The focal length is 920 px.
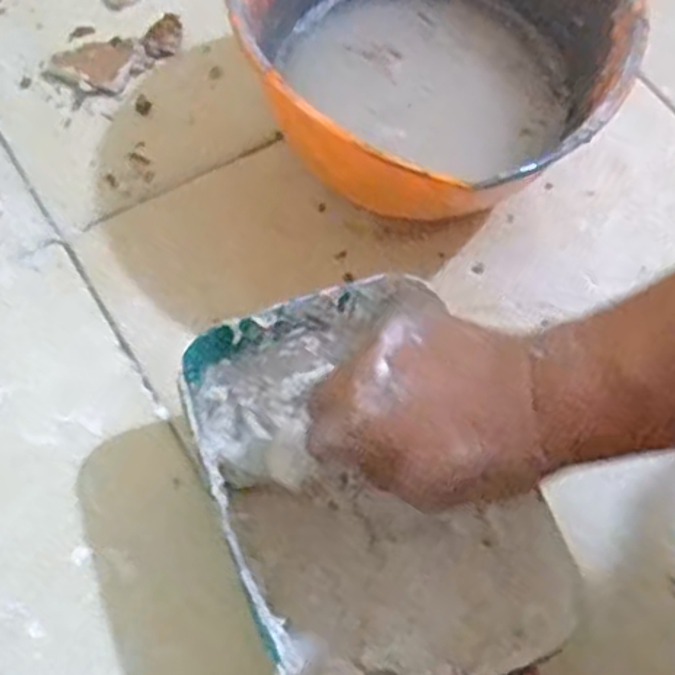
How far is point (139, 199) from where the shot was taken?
1.932 ft

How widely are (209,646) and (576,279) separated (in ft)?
1.016

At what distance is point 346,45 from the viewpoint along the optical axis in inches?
23.16

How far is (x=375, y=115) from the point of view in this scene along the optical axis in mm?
574

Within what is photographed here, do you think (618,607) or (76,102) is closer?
(618,607)

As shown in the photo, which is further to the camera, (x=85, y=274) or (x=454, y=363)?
(x=85, y=274)

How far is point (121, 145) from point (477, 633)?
383 mm

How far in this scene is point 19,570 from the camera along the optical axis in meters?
0.467

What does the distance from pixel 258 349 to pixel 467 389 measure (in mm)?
141

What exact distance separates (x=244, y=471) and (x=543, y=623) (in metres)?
0.165

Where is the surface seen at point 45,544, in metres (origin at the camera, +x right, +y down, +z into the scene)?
(-0.152, 0.108, 0.473)

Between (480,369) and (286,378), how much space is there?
151 mm

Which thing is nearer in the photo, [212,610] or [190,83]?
[212,610]

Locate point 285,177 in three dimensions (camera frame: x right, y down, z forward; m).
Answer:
(-0.034, -0.102, 0.592)

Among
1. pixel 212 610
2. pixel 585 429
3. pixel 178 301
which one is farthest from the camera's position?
pixel 178 301

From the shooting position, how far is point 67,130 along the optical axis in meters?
0.616

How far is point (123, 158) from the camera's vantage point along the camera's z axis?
1.986 feet

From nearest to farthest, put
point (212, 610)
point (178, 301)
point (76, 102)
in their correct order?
1. point (212, 610)
2. point (178, 301)
3. point (76, 102)

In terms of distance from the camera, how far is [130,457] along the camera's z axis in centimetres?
49.9

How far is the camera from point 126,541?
18.77 inches

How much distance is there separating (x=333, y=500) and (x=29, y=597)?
0.162m

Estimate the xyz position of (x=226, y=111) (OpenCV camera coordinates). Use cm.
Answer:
(-7.4, -15.1, 62.1)

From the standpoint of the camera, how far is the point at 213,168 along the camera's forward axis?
60.2cm
